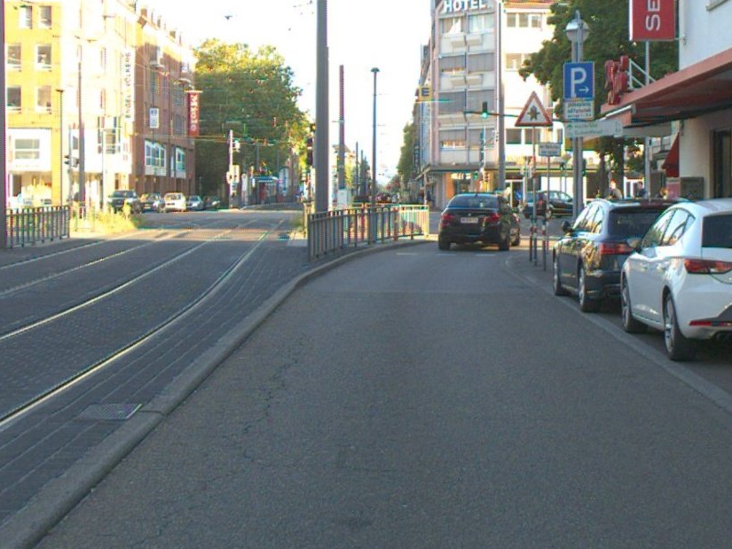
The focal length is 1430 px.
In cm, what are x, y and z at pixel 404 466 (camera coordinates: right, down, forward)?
(22, 104, 820)

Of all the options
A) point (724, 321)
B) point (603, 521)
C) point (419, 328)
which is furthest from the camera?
point (419, 328)

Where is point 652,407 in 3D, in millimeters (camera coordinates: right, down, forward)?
(2111, 930, 10526)

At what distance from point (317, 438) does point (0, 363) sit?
4452 millimetres

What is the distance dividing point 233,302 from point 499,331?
432cm

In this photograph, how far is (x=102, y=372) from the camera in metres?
11.9

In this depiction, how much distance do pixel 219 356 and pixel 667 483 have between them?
606 centimetres

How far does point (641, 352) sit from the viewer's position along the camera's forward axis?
46.3ft

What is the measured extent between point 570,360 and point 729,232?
1.85 m

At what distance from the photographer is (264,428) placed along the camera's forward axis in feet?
31.0

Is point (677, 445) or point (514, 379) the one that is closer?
point (677, 445)

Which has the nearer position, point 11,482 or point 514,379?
point 11,482

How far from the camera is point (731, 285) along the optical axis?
12.7 meters

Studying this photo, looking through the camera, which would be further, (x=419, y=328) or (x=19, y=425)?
(x=419, y=328)

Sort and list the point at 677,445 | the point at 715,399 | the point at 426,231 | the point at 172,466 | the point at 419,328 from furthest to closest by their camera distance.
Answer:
1. the point at 426,231
2. the point at 419,328
3. the point at 715,399
4. the point at 677,445
5. the point at 172,466

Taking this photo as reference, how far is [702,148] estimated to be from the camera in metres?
31.5

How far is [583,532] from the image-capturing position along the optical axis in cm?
659

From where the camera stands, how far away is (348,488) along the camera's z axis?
7.61 metres

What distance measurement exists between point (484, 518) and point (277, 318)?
10.7 metres

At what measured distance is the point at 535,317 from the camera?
59.1 feet

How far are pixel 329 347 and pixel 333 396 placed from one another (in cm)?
347

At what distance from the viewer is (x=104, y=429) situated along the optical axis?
888 centimetres

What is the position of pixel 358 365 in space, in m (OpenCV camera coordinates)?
(-0.07, 0.77, 12.89)
